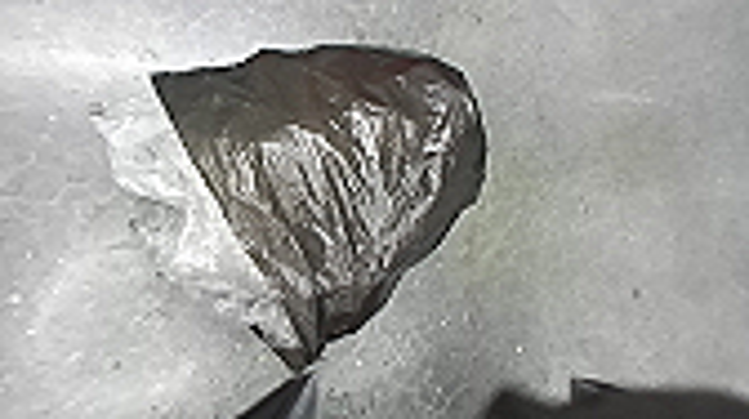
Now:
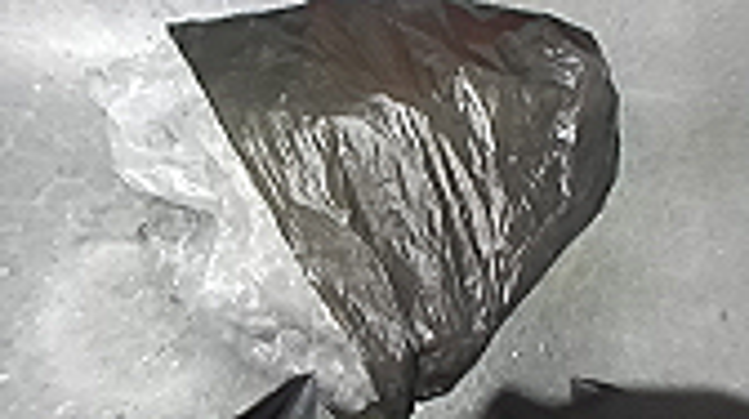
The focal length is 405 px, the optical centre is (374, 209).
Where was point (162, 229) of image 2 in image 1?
[148, 221]
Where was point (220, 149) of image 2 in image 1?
[185, 163]
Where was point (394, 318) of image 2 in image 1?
[304, 274]
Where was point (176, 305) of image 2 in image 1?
[159, 279]
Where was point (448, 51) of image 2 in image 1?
[347, 92]
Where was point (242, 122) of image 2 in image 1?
[199, 146]
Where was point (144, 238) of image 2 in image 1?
[135, 230]
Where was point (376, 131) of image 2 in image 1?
[289, 150]
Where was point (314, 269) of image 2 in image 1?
[247, 242]
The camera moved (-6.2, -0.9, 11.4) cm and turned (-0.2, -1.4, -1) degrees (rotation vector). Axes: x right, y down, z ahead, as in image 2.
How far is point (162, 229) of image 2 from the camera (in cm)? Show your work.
Same point in image 1: (148, 221)
Lens distortion: small
Without the rotation = (148, 221) rotated by (0.2, 1.4, 1) degrees = (161, 216)
Disparity in y = 216 − 229 = -13 px
Pixels from centre = 216 − 209 = 7 px
Depth = (focal length × move down − pixels from centre × move ahead) / disparity = (405 × (-0.9) − 7 × 11.4) / (-13) = (-364.5 − 79.8) / (-13) = -444.3 / (-13) = 34.2 cm
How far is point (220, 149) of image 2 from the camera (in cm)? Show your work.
Same point in image 1: (185, 163)
Lens distortion: small
Without the rotation = (185, 163) rotated by (0.2, 1.4, 1) degrees = (198, 159)
Disparity in x = 198 − 220 = -22 px
Pixels from centre = 198 − 374 = -176 px
Depth = (focal length × move right − pixels from centre × move ahead) / disparity = (405 × (-6.2) − (-176) × 11.4) / (-22) = (-2511 − (-2006.4)) / (-22) = -504.6 / (-22) = 22.9 cm
